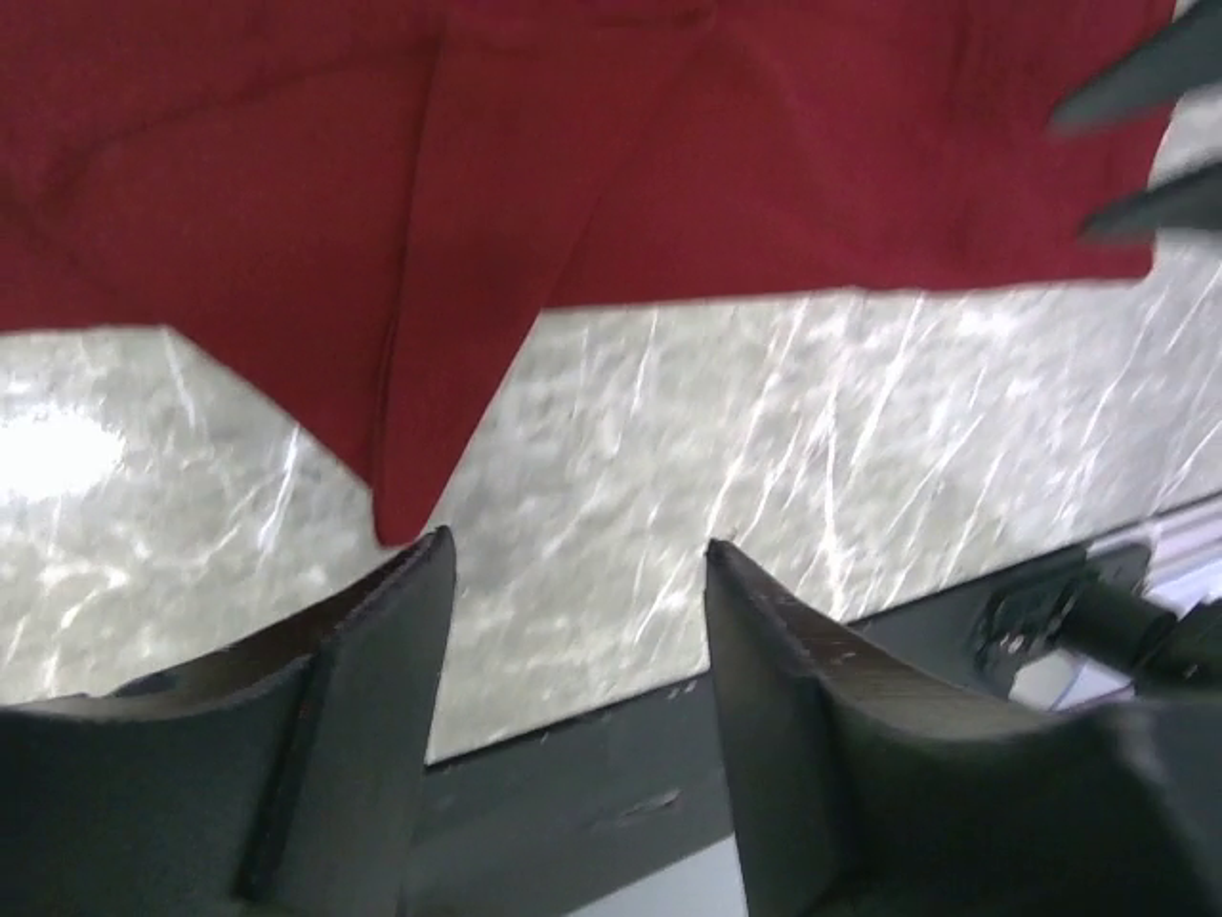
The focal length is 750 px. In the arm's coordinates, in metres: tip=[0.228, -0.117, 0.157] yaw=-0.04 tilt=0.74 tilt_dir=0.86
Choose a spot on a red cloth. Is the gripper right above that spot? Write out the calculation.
Red cloth: at (350, 191)
Where the gripper would land: (395, 399)
Offset right in the picture ≈ -0.010 m
Offset up in the picture ≈ 0.071 m
Picture right, in the arm's axes = (cos(yaw), sin(yaw)) = (cos(-0.04), sin(-0.04)) = (0.999, -0.040)
Picture up, in the arm's axes = (-sin(yaw), cos(yaw)) = (0.040, 0.999)
Move = offset right × picture right + offset up × picture up = -0.010 × (0.999, -0.040) + 0.071 × (0.040, 0.999) = (-0.007, 0.071) m
New position = tip + move = (0.228, -0.117) + (-0.007, 0.071) = (0.221, -0.046) m
Length of the move = √((-0.007)² + 0.071²) = 0.071 m
Lined up (within 0.02 m)? 0.071 ≥ 0.02, so no
